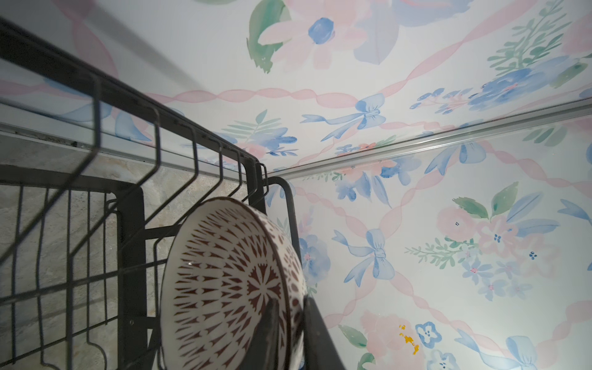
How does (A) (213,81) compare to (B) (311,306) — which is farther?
(A) (213,81)

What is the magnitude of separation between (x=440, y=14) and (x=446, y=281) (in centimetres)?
61.3

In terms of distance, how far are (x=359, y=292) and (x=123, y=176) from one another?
0.659 meters

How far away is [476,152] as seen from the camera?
0.584m

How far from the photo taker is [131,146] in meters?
0.336

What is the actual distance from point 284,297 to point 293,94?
0.290 metres

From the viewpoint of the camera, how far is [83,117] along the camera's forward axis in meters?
0.270

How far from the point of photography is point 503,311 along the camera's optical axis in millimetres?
532

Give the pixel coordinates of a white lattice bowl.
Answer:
[224,281]

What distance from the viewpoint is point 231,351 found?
0.400 feet

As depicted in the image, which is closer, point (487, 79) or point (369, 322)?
point (487, 79)

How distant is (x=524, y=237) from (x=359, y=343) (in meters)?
0.521

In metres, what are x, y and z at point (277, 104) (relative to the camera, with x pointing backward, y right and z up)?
(-0.337, -0.023, 0.127)

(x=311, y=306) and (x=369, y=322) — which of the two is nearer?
(x=311, y=306)

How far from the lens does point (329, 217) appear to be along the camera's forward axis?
69.7 cm

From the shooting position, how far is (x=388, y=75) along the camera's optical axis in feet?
1.026

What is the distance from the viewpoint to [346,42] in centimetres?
23.6

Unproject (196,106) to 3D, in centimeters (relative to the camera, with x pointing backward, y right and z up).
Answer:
(-30.1, -13.8, 11.2)
